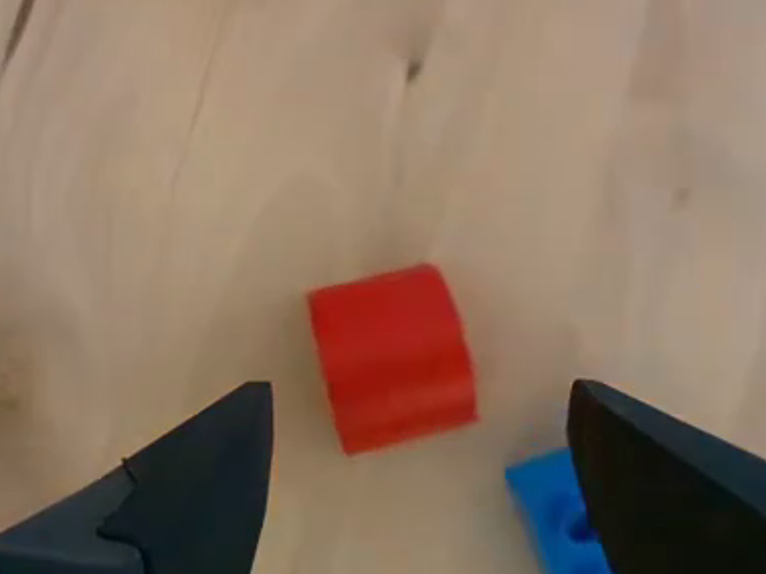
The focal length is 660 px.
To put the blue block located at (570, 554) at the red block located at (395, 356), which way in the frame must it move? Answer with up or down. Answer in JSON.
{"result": "up"}
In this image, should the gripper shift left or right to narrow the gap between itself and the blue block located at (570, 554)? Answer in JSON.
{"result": "right"}
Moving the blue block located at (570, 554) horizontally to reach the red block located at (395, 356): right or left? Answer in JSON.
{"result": "left"}
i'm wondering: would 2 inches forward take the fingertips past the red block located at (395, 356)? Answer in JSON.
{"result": true}
